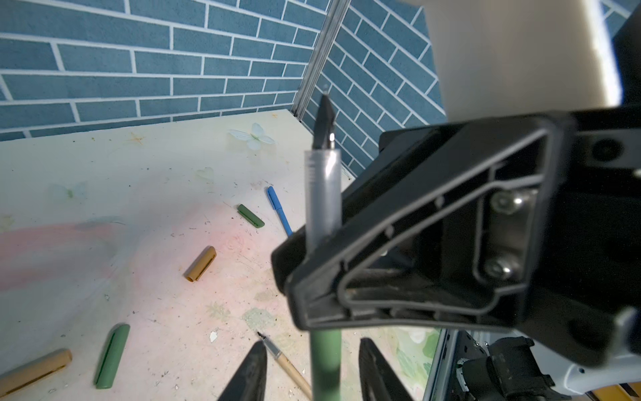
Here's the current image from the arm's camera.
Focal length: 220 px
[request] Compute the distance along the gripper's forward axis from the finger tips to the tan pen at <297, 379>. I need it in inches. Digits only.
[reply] 5.0
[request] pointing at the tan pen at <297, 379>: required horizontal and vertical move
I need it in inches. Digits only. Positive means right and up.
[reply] (-0.7, -9.5)
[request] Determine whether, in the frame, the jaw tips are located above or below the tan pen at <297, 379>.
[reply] above
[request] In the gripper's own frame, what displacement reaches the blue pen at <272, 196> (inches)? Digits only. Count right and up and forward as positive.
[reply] (-3.1, -3.5, 15.4)
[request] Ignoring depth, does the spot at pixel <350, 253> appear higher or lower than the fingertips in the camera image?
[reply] higher
